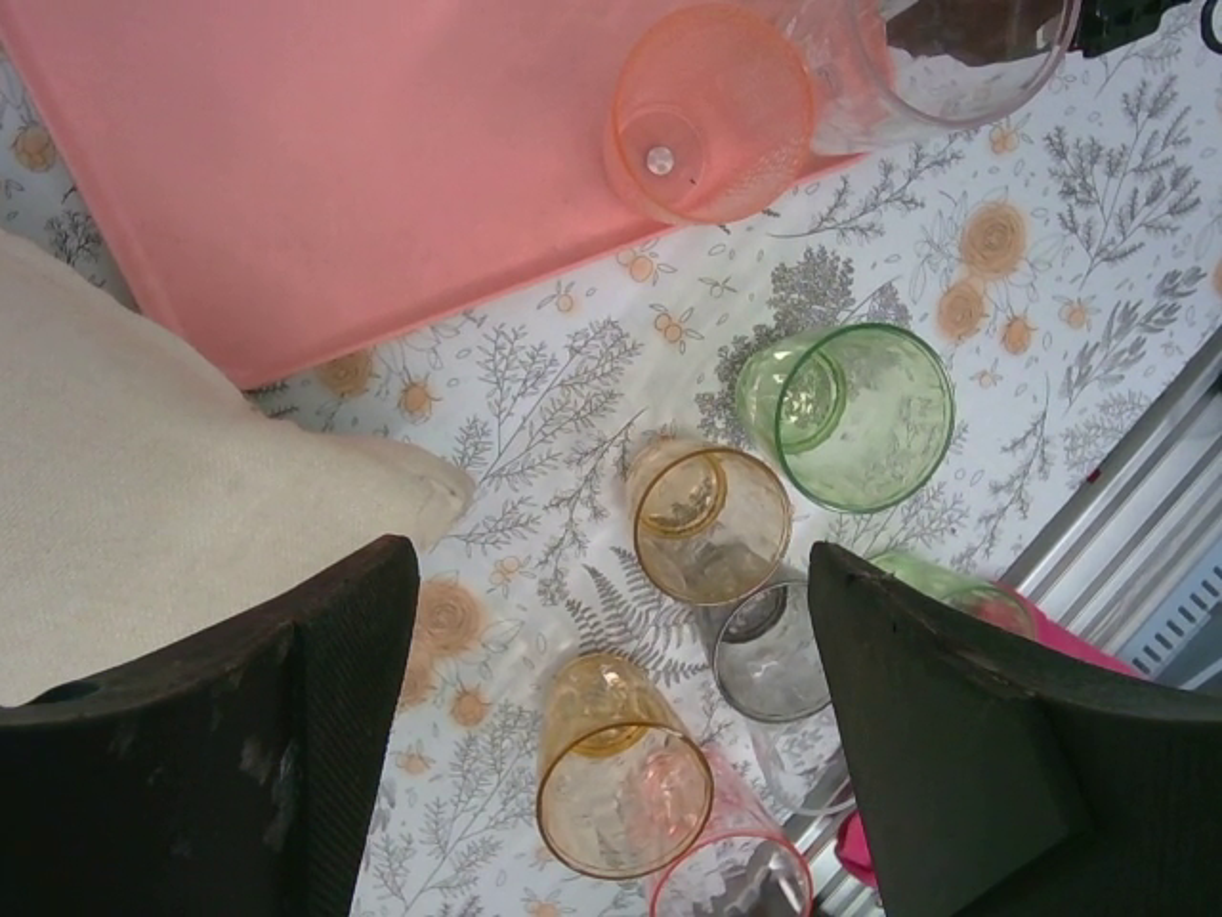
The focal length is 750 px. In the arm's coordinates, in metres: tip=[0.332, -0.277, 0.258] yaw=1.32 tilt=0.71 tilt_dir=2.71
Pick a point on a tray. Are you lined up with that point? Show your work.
Tray: pixel (384, 172)
Where the gripper would land, going straight down: (545, 414)
Offset right in the picture ~ -0.074 m
Offset up in the picture ~ 0.117 m
Picture right, in the arm's axes = (cos(yaw), sin(yaw)) = (cos(1.32), sin(1.32)) = (0.248, 0.969)
Picture up, in the arm's axes = (-sin(yaw), cos(yaw)) = (-0.969, 0.248)
Move = offset right * picture right + offset up * picture up = -0.074 * (0.248, 0.969) + 0.117 * (-0.969, 0.248) = (-0.132, -0.043) m
New position = tip + move = (0.332, -0.277) + (-0.132, -0.043) = (0.200, -0.320) m
Distance to move = sqrt((-0.132)**2 + (-0.043)**2) = 0.139 m
Lined up (within 0.02 m)? 0.139 >= 0.02, so no
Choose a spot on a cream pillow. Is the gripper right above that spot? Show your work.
Cream pillow: pixel (155, 497)
Where the gripper would land, going straight down: (545, 414)
Offset right in the picture ~ -0.140 m
Offset up in the picture ~ -0.011 m
Picture right, in the arm's axes = (cos(yaw), sin(yaw)) = (cos(1.32), sin(1.32)) = (0.248, 0.969)
Picture up, in the arm's axes = (-sin(yaw), cos(yaw)) = (-0.969, 0.248)
Move = offset right * picture right + offset up * picture up = -0.140 * (0.248, 0.969) + (-0.011) * (-0.969, 0.248) = (-0.024, -0.138) m
New position = tip + move = (0.332, -0.277) + (-0.024, -0.138) = (0.308, -0.415) m
Distance to move = sqrt((-0.024)**2 + (-0.138)**2) = 0.140 m
Lined up (within 0.02 m)? 0.140 >= 0.02, so no
